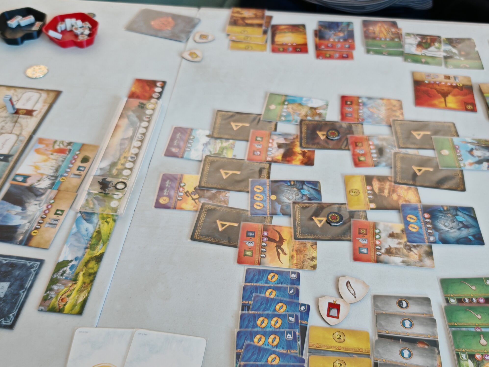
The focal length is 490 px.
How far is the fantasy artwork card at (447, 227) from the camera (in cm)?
52.7
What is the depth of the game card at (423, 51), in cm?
61.0
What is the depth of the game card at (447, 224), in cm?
52.7
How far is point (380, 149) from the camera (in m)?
0.50
